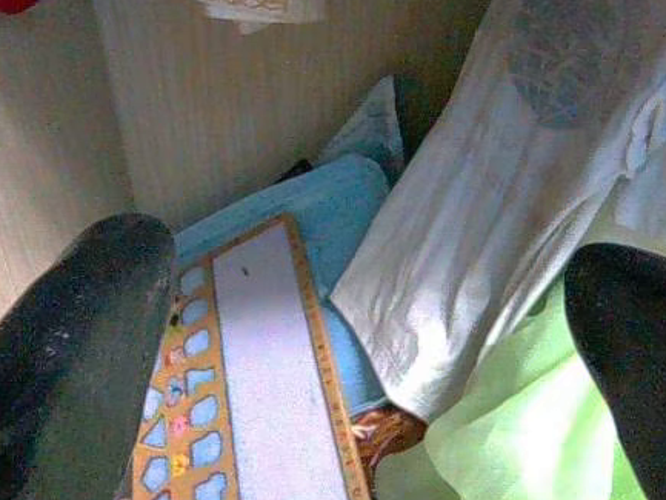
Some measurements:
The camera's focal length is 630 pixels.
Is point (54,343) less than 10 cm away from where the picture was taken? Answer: yes
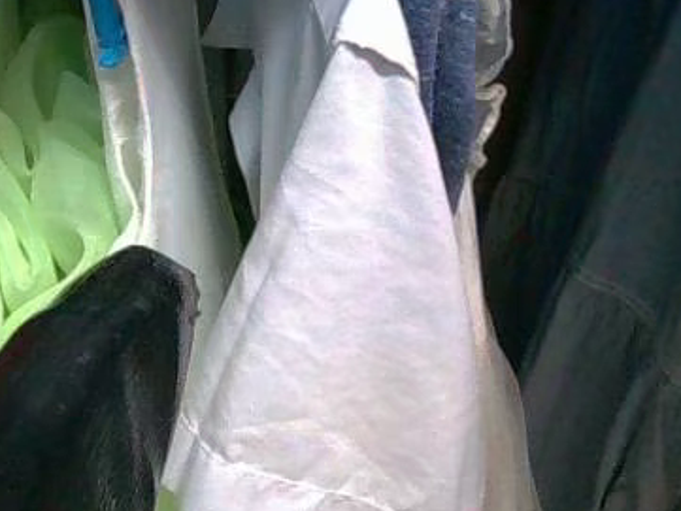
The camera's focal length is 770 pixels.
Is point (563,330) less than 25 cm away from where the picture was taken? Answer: no
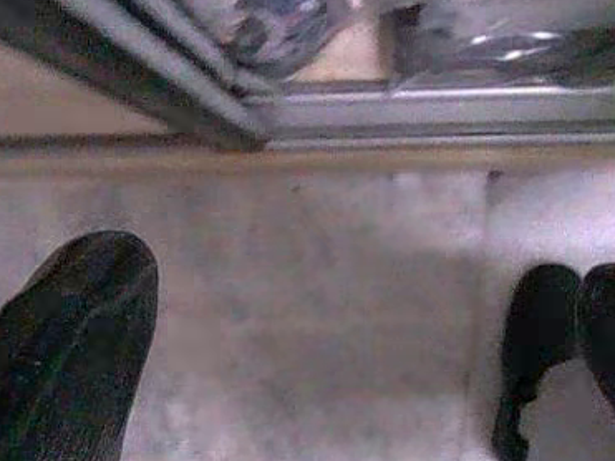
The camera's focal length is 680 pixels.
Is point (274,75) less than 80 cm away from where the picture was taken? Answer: yes
